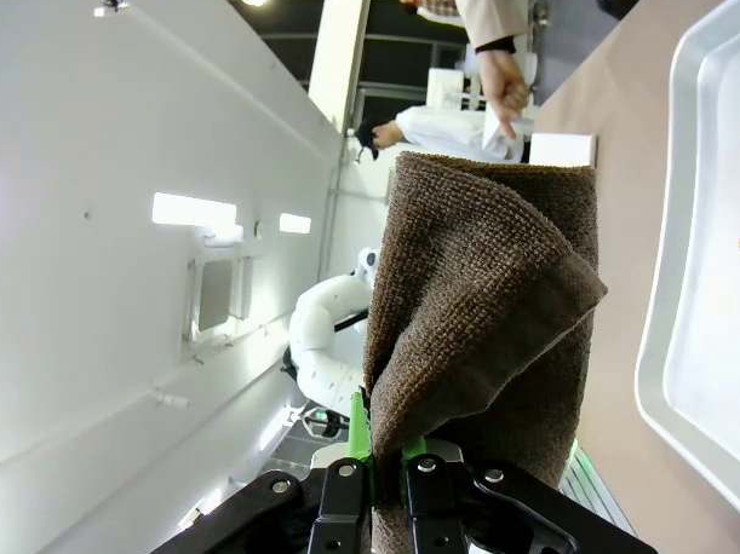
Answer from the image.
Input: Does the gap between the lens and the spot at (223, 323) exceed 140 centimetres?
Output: Yes
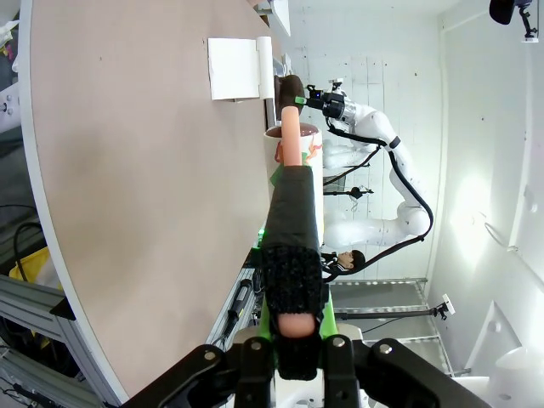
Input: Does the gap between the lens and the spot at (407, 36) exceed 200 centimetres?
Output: Yes
